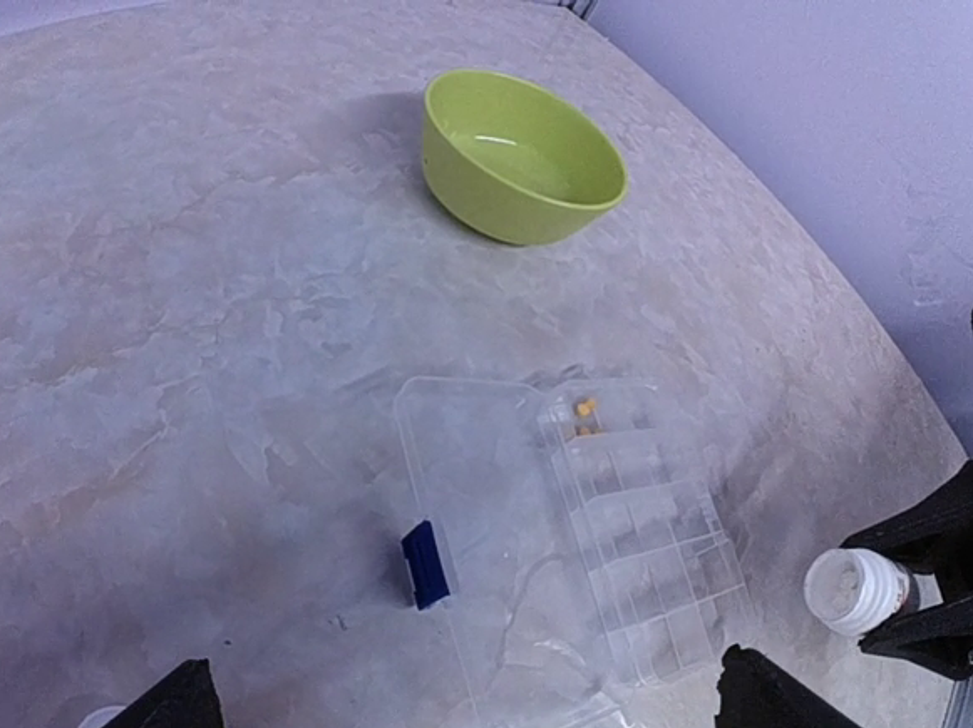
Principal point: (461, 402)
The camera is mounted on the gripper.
**Question:** Express the location of the small dark blue clip relative to the camera as a 3D vector in cm, with the axes being x right, y down, z forward.
**Answer:** (-1.4, 4.5, 18.4)

